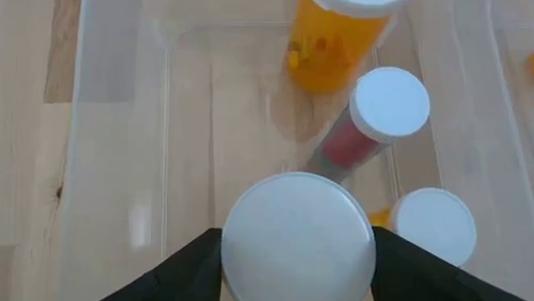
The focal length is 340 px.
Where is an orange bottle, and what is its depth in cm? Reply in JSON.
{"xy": [345, 13], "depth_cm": 12.4}
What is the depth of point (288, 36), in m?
0.197
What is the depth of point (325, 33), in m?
0.144
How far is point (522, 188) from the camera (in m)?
0.181
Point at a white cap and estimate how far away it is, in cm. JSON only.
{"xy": [297, 239], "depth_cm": 9.4}
